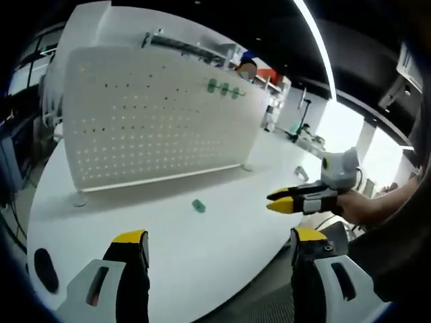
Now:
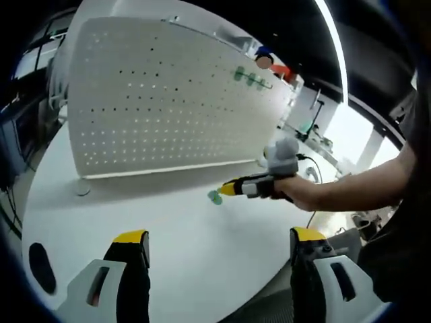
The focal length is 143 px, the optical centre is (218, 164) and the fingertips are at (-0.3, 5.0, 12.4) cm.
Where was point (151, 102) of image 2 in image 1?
[136, 121]
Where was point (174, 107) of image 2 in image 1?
[158, 123]
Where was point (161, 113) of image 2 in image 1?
[148, 129]
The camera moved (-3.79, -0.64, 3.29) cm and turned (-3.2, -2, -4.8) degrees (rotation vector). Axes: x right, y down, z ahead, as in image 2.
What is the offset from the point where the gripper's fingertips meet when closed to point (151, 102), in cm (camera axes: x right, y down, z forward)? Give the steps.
Same point in image 1: (136, 121)
Lens distortion: too large to triangulate
Depth ≈ 26.0 cm
Right of the camera ≈ -14.2 cm
Down from the camera ≈ -13.1 cm
From the fingertips = (right, down, depth) − fingertips = (-14.2, -13.1, 26.0) − (-0.3, 5.0, 12.4) = (-13.9, -18.1, 13.6) cm
Between the fingers? no
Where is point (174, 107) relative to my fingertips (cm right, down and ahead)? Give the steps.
Same point in image 1: (158, 123)
Lens distortion: too large to triangulate
Depth ≈ 29.8 cm
Right of the camera ≈ -10.0 cm
Down from the camera ≈ -13.0 cm
From the fingertips = (right, down, depth) − fingertips = (-10.0, -13.0, 29.8) − (-0.3, 5.0, 12.4) = (-9.7, -18.0, 17.4) cm
Between the fingers? no
